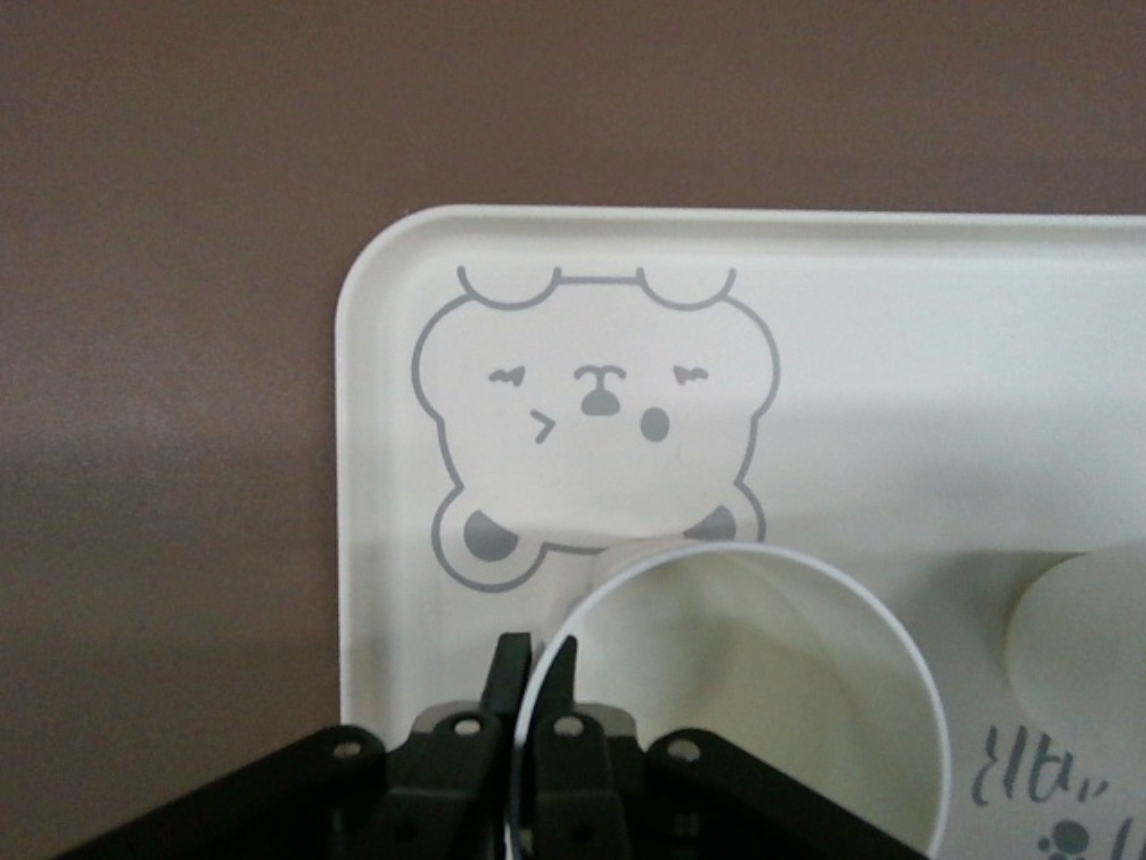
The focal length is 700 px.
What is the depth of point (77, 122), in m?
0.19
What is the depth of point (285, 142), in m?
0.19
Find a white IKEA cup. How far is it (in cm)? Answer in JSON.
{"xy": [749, 644], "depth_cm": 19.3}
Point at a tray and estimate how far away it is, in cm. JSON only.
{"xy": [901, 398], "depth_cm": 20.3}
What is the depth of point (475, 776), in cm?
10.4
